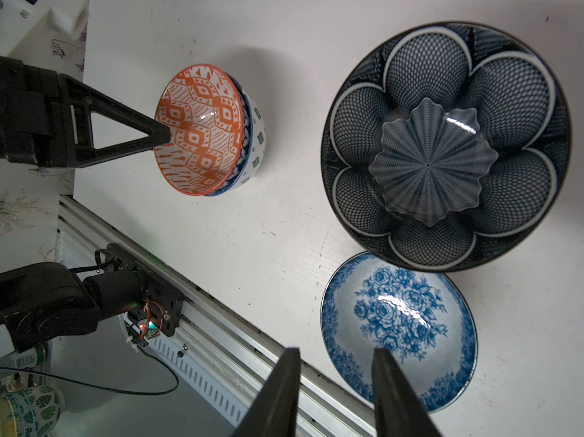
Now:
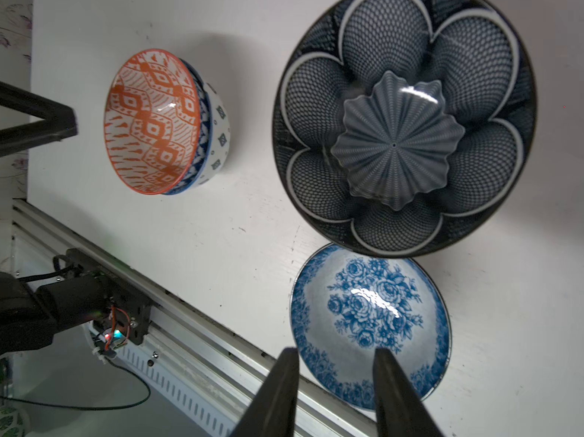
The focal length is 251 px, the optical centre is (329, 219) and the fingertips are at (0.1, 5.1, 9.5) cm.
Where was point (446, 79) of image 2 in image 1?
[482, 107]
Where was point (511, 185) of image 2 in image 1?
[544, 212]
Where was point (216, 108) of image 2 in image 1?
[254, 110]
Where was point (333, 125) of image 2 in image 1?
[373, 146]
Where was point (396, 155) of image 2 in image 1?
[429, 174]
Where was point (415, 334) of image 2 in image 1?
[439, 343]
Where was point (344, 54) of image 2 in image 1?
[387, 83]
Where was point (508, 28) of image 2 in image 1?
[546, 70]
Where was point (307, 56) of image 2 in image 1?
[355, 86]
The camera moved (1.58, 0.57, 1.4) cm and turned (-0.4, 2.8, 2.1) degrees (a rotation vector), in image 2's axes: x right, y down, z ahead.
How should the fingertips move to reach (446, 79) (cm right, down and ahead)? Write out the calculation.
Same point in image 1: (482, 107)
Lens distortion: small
With the camera's turn undone = (482, 107) rotated by (0.4, -2.8, -2.1) degrees = (462, 103)
Shift in y = 103 - 79 = 24 px
Pixels from centre = 103 - 219 = -116 px
Depth = (focal length * move down - pixels from centre * move ahead) / shift = (251 * 0.57 - (-116) * 1.4) / 24 = (143.07 - (-162.4)) / 24 = 305.47 / 24 = 12.7 cm
Right of the camera: about 5.9 cm
Down from the camera: about -6.6 cm
From the fingertips = (right, down, depth) - fingertips = (5.9, -6.6, 12.7) - (0.1, 5.1, 9.5) = (5.8, -11.7, 3.2) cm
Between the fingers? no
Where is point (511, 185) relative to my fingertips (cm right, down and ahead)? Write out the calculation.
Same point in image 1: (544, 212)
Lens distortion: small
With the camera's turn undone = (544, 212) rotated by (0.4, -2.8, -2.1) degrees = (523, 203)
Shift in y = 203 - 185 = 18 px
Pixels from centre = 203 - 219 = -16 px
Depth = (focal length * move down - pixels from centre * move ahead) / shift = (251 * 0.57 - (-16) * 1.4) / 18 = (143.07 - (-22.4)) / 18 = 165.47 / 18 = 9.2 cm
Right of the camera = (x - centre x) * depth / focal length = (511 - 329) * 9.2 / 251 = 6.7 cm
Down from the camera = (y - centre y) * depth / focal length = (185 - 219) * 9.2 / 251 = -1.2 cm
From the fingertips = (right, down, depth) - fingertips = (6.7, -1.2, 9.2) - (0.1, 5.1, 9.5) = (6.6, -6.3, -0.3) cm
Between the fingers? no
